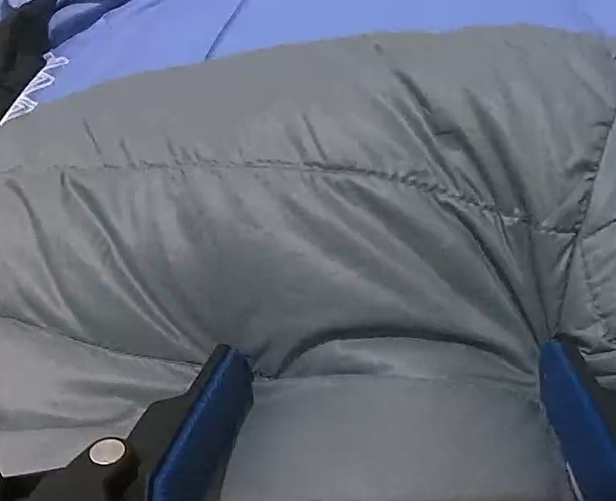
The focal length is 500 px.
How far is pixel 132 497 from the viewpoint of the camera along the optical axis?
0.070 m

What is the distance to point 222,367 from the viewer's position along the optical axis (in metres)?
0.101

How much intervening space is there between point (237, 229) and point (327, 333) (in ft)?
0.102

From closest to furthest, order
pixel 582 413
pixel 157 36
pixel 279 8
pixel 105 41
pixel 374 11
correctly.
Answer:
pixel 582 413, pixel 374 11, pixel 279 8, pixel 157 36, pixel 105 41

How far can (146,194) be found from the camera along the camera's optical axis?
0.407ft

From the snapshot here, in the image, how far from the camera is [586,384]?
0.260ft

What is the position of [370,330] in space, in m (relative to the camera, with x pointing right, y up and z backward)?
(0.014, -0.018, -0.109)

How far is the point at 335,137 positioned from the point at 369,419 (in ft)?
0.206

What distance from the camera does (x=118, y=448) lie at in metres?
0.076

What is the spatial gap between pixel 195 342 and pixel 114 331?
0.077ft

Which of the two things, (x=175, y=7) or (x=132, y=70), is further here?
(x=175, y=7)

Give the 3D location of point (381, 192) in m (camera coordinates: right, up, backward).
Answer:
(0.016, 0.013, -0.106)

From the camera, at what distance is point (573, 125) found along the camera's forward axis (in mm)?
100

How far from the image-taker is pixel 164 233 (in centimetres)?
11.9

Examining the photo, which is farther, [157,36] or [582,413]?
[157,36]

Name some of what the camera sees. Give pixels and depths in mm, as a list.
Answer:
- jacket (266,202): 112 mm

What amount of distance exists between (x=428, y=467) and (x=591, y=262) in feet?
0.181

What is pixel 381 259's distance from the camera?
0.348 ft
